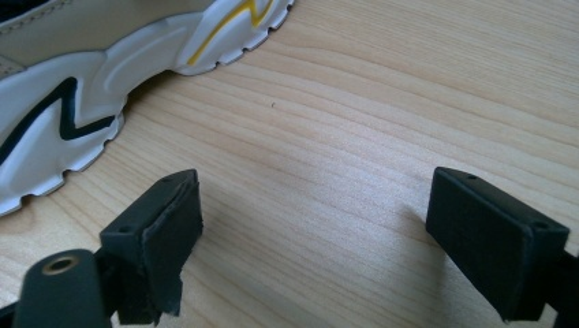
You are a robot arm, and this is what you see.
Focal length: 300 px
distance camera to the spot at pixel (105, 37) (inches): 3.8
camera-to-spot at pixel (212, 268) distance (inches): 3.8
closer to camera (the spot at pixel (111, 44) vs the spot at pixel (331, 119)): spot at pixel (111, 44)
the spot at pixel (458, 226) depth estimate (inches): 3.0
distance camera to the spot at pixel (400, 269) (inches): 3.8
